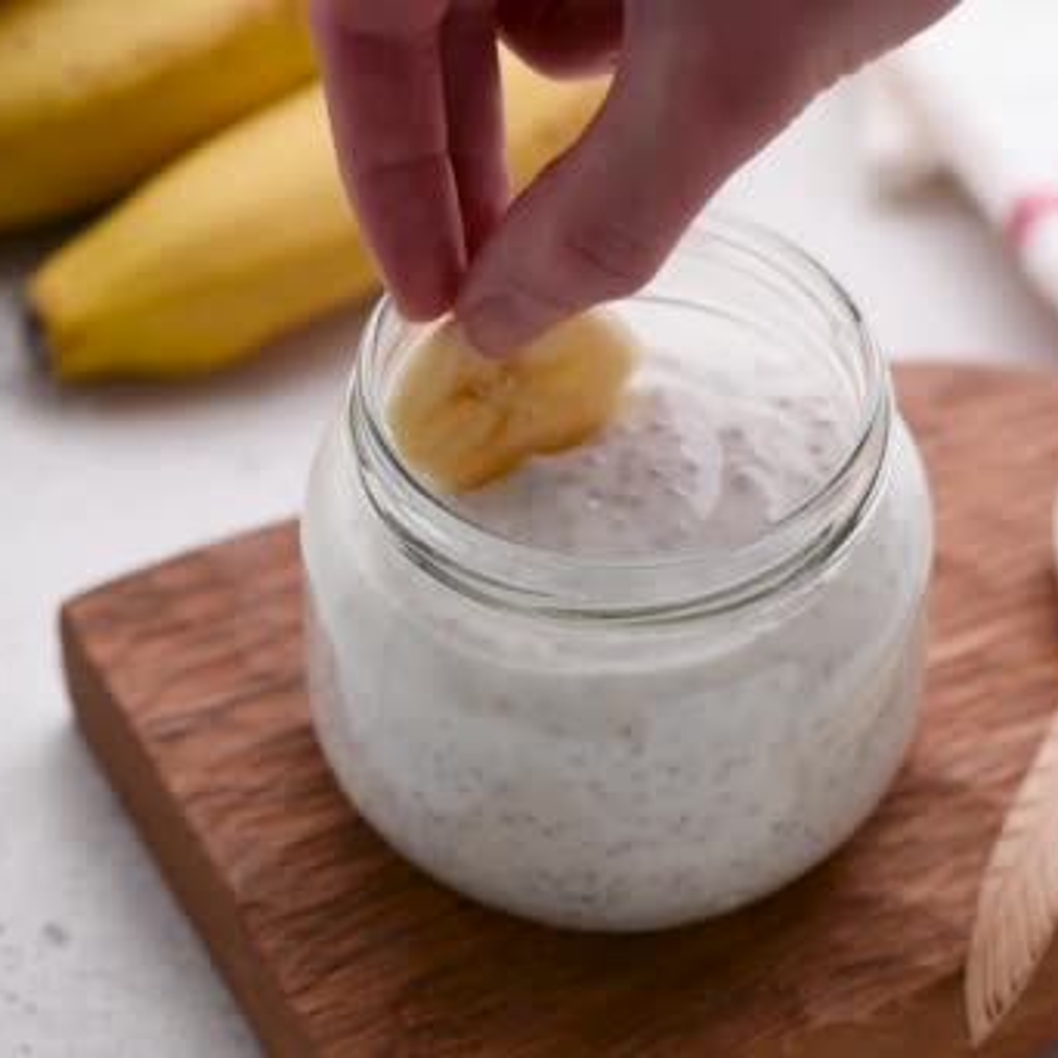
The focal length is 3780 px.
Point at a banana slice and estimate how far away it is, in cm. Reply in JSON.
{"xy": [505, 400], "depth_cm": 55.9}
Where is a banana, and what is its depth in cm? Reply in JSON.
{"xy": [245, 242], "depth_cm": 70.5}
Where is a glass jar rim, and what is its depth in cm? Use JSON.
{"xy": [638, 573], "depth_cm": 54.5}
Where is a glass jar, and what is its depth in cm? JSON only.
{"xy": [638, 635], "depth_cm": 55.5}
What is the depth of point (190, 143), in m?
0.736
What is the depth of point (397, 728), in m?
0.573
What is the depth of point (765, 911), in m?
0.609
